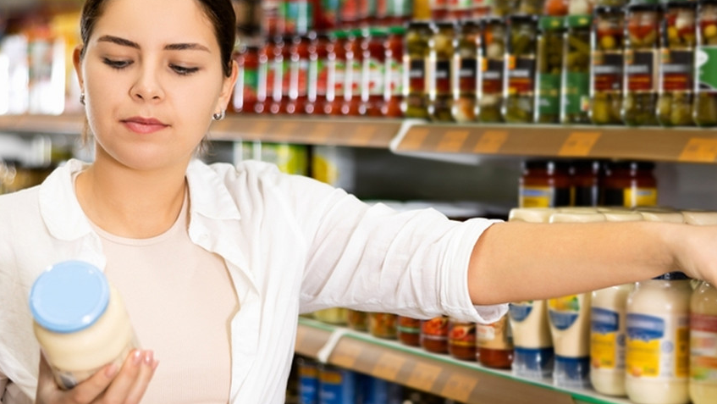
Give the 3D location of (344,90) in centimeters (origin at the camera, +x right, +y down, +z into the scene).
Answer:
(-4, -28, 288)

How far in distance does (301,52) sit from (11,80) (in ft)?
8.14

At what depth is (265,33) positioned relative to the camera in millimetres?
3302

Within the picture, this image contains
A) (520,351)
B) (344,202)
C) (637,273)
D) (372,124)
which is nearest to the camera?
(637,273)

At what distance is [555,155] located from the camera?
2.06m

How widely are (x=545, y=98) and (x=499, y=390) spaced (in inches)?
22.1

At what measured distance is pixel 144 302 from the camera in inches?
62.3

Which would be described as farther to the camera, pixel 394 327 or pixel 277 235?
pixel 394 327

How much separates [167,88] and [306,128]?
131cm

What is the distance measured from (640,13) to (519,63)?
1.04 feet

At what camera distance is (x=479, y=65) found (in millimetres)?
2350

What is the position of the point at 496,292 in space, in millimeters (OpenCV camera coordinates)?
(190, 125, 1571)

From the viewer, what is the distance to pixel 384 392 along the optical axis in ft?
10.00

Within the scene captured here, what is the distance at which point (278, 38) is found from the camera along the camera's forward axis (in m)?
3.16

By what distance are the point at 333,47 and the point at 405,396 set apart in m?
1.05

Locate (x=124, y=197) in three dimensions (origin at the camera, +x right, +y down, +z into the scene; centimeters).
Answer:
(-34, -1, 163)

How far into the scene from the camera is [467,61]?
7.85 feet

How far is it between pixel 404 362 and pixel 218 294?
0.90 metres

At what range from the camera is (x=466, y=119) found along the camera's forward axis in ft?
7.88

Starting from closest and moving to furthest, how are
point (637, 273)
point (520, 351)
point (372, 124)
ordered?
point (637, 273) → point (520, 351) → point (372, 124)

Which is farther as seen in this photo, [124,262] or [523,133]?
[523,133]

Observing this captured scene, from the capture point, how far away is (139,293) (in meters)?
1.59

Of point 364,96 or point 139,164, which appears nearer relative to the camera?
point 139,164
